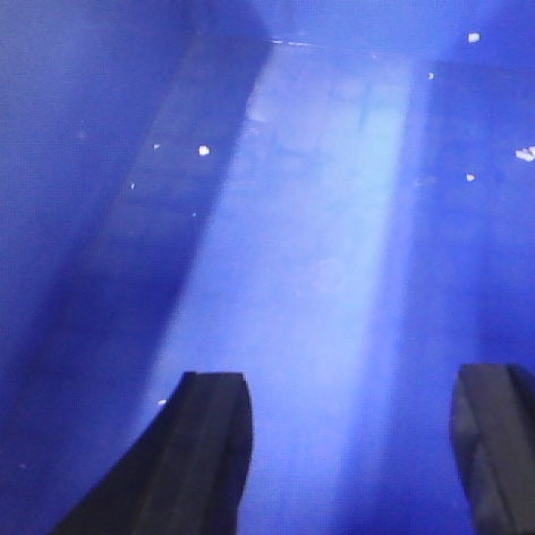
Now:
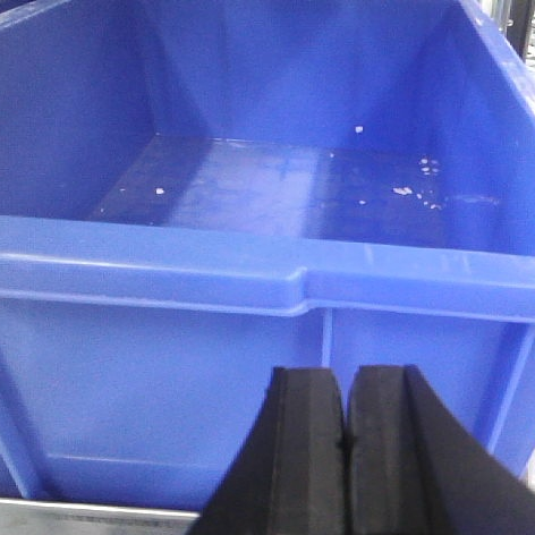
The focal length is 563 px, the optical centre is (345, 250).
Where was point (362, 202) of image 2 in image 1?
[469, 177]
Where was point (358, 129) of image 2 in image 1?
[473, 38]
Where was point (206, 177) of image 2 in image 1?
[263, 120]
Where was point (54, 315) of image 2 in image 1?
out of view
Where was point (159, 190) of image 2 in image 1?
[202, 149]
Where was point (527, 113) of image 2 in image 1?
out of view
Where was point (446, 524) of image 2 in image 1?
on the gripper
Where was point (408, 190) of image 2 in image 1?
out of view
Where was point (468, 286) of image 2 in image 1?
out of view
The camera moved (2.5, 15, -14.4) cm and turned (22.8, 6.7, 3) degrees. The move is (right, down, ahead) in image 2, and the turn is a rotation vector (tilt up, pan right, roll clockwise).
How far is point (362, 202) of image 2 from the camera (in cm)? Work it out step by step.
Same point in image 1: (469, 177)
Lens distortion: small
Without the rotation = (469, 177) rotated by (-22.8, -6.7, -3) degrees = (405, 400)
Disparity in y = 400 − 202 = 198 px
Pixels from centre = 400 − 250 = 150 px
Depth = (focal length × move down − pixels from centre × move ahead) ÷ disparity = (563 × 15 − 150 × (-14.4)) ÷ 198 = (8445 − (-2160)) ÷ 198 = 10605 ÷ 198 = 53.6 cm
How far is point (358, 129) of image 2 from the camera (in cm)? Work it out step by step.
Same point in image 1: (473, 38)
Lens distortion: small
Without the rotation = (473, 38) rotated by (-22.8, -6.7, -3) degrees = (394, 269)
Disparity in y = 269 − 129 = 140 px
Pixels from centre = 269 − 250 = 19 px
Depth = (focal length × move down − pixels from centre × move ahead) ÷ disparity = (563 × 15 − 19 × (-14.4)) ÷ 140 = (8445 − (-273.6)) ÷ 140 = 8718.6 ÷ 140 = 62.3 cm
